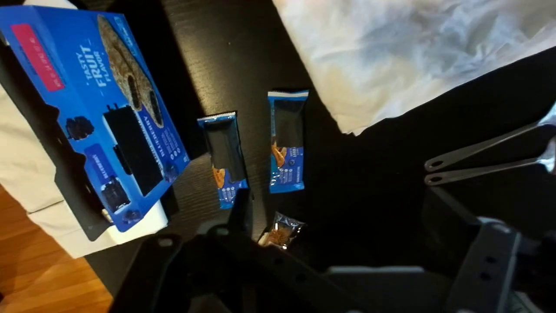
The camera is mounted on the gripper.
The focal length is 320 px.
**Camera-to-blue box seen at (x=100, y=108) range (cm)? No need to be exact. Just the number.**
29

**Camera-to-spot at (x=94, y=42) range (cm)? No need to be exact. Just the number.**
31

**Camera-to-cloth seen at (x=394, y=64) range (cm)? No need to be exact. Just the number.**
37

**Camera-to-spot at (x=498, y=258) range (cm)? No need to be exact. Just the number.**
9

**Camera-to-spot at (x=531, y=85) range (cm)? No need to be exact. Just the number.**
41

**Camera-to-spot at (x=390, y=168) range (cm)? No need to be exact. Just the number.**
45

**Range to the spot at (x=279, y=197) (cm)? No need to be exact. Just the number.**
47

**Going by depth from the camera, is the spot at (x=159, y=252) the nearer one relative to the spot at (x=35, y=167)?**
yep

